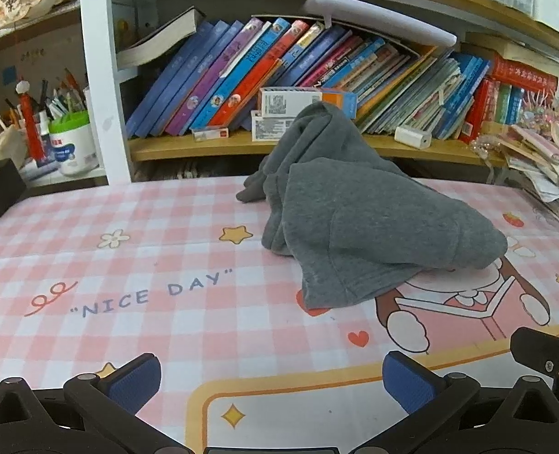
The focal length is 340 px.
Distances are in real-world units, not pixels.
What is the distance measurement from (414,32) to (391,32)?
5.7cm

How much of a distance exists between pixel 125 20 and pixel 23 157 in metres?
0.325

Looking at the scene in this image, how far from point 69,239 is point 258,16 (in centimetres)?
41.4

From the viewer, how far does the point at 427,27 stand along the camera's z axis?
0.382 m

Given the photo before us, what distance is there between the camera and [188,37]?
1.535 ft

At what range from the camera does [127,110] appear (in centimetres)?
50.7

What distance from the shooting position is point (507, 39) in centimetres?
47.4

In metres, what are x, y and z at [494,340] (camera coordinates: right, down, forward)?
(0.185, 0.090, 0.238)

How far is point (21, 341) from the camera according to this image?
0.724ft

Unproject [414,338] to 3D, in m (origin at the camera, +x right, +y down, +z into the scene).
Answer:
(0.107, 0.085, 0.244)

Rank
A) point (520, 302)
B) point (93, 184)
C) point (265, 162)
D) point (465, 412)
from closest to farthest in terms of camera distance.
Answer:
1. point (465, 412)
2. point (520, 302)
3. point (265, 162)
4. point (93, 184)

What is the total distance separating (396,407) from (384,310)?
9.1 centimetres

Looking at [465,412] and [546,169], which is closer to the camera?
[465,412]

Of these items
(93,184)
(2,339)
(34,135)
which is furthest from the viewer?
(93,184)

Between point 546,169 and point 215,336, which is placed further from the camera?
point 546,169

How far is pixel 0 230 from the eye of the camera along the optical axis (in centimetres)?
37.4

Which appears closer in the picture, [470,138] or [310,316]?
[310,316]

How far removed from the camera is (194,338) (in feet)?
0.790

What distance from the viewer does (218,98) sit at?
51.1 centimetres

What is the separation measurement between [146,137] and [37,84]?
1.106ft

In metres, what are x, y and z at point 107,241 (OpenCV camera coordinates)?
(-0.192, 0.011, 0.349)

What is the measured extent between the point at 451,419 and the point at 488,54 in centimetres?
72.4

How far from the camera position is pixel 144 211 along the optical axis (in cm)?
40.3
